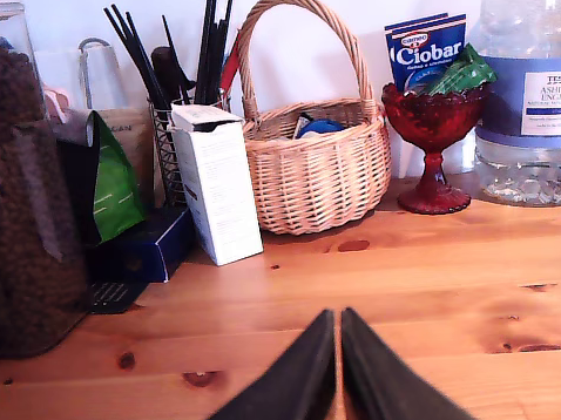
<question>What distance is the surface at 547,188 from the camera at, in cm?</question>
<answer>approx. 61.5 centimeters</answer>
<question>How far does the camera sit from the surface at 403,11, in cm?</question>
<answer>approx. 67.3 centimeters</answer>
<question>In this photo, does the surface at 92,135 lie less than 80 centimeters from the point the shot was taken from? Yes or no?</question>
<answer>yes</answer>
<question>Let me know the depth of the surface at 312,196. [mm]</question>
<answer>approx. 575 millimeters</answer>
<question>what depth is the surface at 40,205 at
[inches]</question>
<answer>approx. 17.1 inches</answer>
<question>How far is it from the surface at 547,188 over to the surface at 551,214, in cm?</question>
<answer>approx. 3.2 centimeters</answer>
